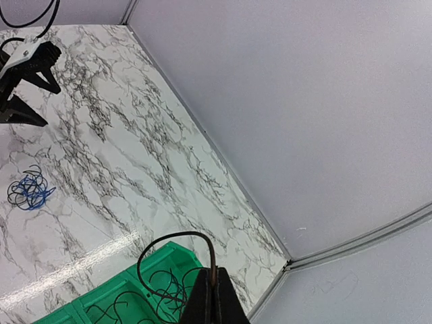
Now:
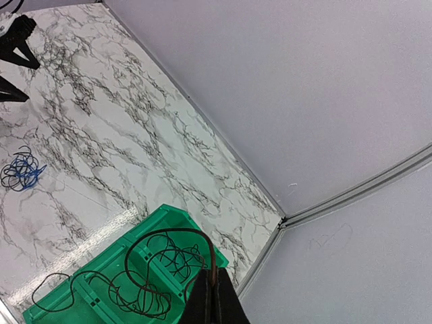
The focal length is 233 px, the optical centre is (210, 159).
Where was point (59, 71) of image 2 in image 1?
[78, 91]
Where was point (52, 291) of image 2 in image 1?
[49, 315]
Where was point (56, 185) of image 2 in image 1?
[63, 209]
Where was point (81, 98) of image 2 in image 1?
[97, 123]
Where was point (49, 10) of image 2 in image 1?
[74, 27]
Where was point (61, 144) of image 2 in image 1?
[73, 168]
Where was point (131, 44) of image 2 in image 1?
[152, 72]
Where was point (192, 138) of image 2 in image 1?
[205, 175]
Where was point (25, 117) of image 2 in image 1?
[39, 134]
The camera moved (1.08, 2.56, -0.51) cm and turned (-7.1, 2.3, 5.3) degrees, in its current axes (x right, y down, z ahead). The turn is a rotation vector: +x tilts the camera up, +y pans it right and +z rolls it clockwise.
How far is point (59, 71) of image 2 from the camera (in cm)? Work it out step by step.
In image 1: (78, 91)
Lens distortion: too large to triangulate
Estimated depth ≈ 51.7 cm
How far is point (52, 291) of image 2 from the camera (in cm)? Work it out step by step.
In image 1: (49, 315)
Lens distortion: too large to triangulate
Estimated depth ≈ 27.6 cm
